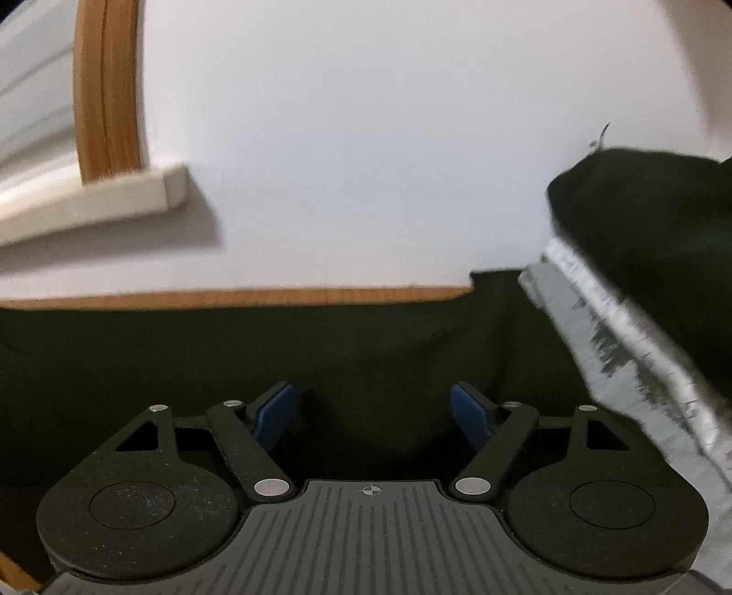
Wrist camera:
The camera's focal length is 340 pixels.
- Let me know the depth of pixel [196, 376]. No need to be exact. Reply in plain English.
- 182 millimeters, roughly.
- Tell me: pixel [347, 406] or pixel [339, 186], which is nearer the camera? Reply in plain English.
- Looks like pixel [347, 406].
- is pixel [588, 131] nearer to camera compared to pixel [203, 42]
- no
- So how far away from us is pixel [594, 164] in this picture? No need to be exact. Reply in plain English.
- Its depth is about 225 millimeters.
- What distance separates pixel [386, 38] from the camera? No need to be exact. Reply in plain English.
- Roughly 190 millimeters from the viewpoint.
